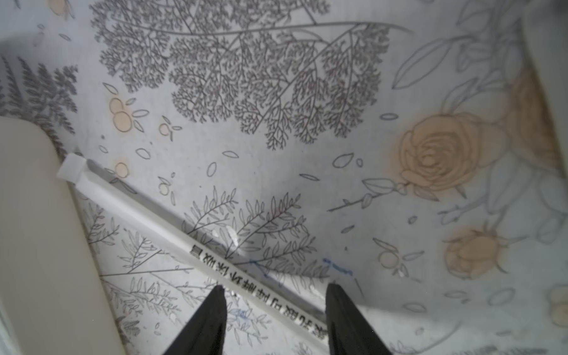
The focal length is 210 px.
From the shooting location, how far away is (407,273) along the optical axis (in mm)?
92

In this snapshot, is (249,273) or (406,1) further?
(249,273)

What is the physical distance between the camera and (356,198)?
0.294 feet

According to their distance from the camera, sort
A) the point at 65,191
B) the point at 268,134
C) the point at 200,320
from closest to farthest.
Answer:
the point at 200,320
the point at 268,134
the point at 65,191

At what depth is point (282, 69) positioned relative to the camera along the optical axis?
0.279ft

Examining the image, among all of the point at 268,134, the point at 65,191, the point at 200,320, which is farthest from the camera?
the point at 65,191

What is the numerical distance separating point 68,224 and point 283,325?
0.127 meters

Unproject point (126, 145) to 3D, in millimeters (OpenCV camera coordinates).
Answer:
(-81, -15, 106)

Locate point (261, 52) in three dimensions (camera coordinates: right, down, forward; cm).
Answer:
(-0.9, -4.7, 8.5)

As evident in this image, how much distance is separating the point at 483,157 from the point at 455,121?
0.016 meters

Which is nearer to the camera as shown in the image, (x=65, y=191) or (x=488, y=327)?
(x=488, y=327)

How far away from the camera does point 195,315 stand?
73 mm

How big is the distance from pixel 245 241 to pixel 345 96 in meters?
0.075

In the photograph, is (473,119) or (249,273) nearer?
(473,119)

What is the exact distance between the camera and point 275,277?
10.5 centimetres

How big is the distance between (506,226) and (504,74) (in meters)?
0.050

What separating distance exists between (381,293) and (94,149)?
0.520 feet

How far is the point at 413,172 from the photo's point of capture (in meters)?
0.083

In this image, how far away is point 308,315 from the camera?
10.6 centimetres

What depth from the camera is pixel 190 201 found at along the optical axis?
0.346ft

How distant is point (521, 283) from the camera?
0.083m

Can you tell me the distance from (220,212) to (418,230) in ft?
0.284

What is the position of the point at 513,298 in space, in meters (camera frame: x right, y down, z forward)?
(0.088, 0.043, 0.085)
